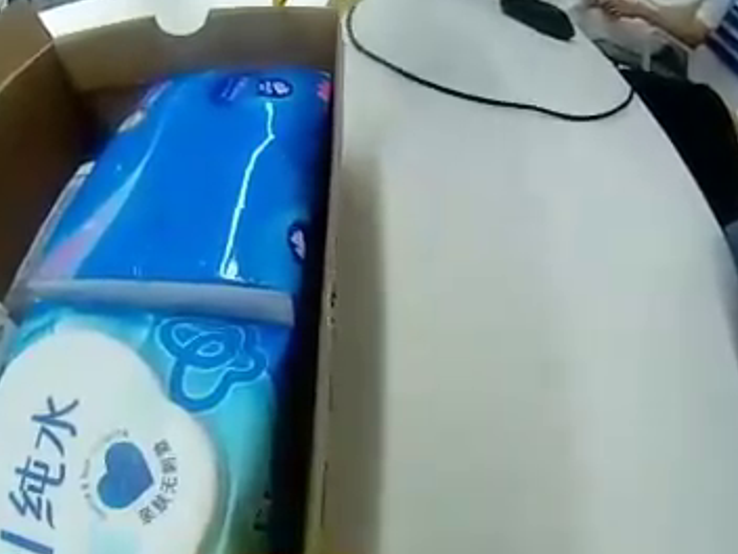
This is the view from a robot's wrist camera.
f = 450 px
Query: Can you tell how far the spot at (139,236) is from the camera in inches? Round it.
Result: 5
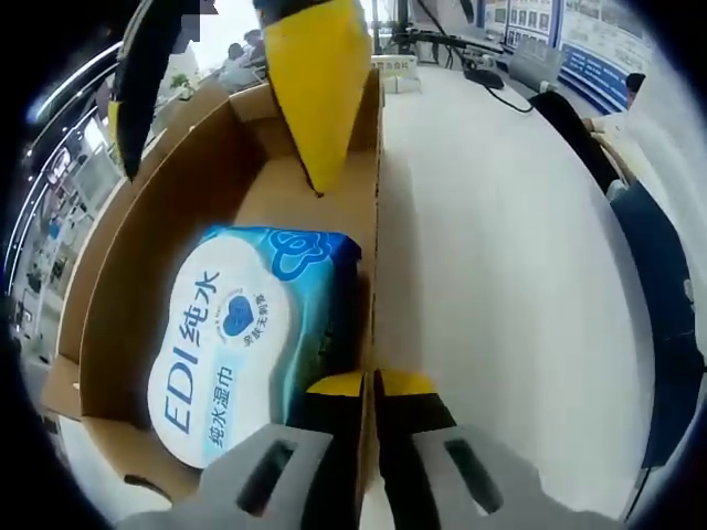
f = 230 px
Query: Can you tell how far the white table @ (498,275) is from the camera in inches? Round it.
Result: 6
